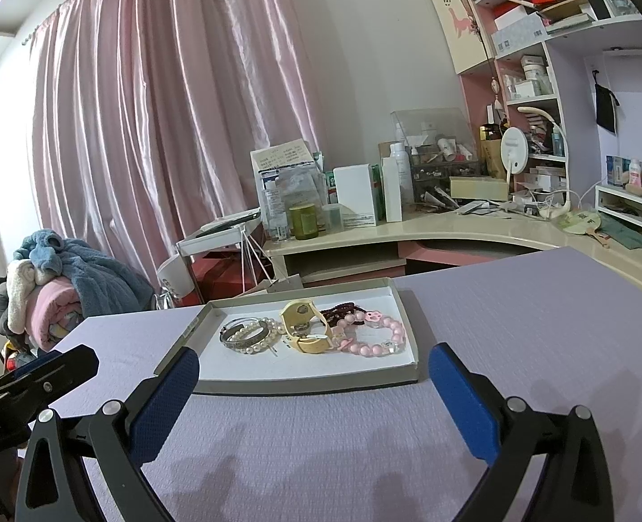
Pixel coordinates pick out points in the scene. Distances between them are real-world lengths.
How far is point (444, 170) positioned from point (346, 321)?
859mm

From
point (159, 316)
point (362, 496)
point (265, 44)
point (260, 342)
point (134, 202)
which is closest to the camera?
point (362, 496)

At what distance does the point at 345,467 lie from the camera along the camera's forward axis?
6.59 inches

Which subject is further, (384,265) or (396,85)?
(396,85)

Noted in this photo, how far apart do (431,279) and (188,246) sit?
0.629 m

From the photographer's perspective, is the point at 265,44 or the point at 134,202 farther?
the point at 134,202

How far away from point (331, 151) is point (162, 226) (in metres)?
0.772

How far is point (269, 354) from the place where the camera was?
1.059 ft

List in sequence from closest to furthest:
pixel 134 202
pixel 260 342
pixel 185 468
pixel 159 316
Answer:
pixel 185 468 < pixel 260 342 < pixel 159 316 < pixel 134 202

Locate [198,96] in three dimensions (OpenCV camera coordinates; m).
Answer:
(-0.473, -0.652, 0.872)

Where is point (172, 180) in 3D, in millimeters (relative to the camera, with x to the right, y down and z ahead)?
(-602, -335, 983)

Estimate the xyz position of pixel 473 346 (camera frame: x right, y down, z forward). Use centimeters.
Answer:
(16.8, 9.2, 26.2)

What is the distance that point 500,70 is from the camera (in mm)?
674

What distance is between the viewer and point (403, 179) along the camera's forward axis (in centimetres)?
94.3

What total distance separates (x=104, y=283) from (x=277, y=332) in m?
0.949

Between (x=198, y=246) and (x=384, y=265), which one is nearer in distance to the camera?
(x=198, y=246)

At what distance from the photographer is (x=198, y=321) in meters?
0.389

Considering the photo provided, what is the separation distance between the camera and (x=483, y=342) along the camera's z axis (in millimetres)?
261

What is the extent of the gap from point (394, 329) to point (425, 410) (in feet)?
0.396

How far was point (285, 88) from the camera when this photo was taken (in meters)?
0.956

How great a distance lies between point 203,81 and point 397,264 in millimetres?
1003

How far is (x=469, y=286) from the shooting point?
0.378 metres

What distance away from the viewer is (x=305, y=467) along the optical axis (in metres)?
0.172
